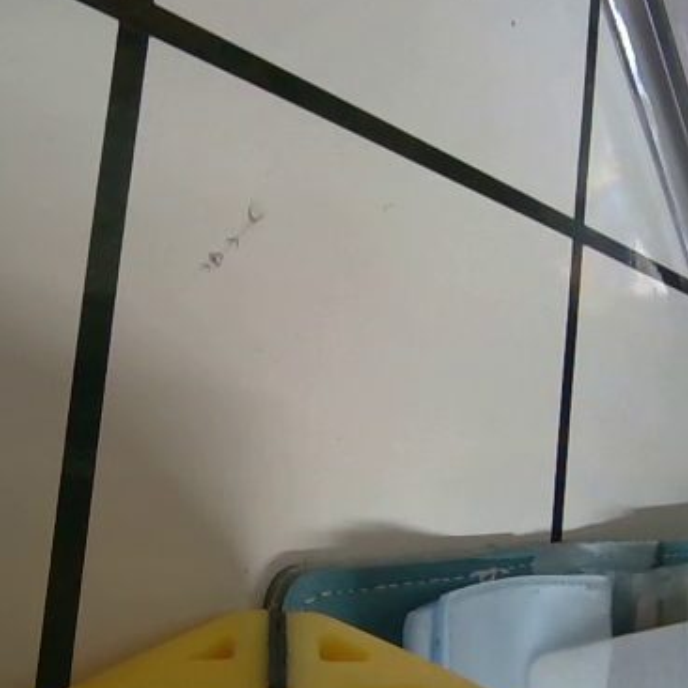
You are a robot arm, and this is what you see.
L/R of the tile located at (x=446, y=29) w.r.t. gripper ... Right
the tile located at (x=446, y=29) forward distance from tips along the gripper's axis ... 7 centimeters
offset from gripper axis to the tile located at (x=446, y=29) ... Right 3 centimeters and up 7 centimeters
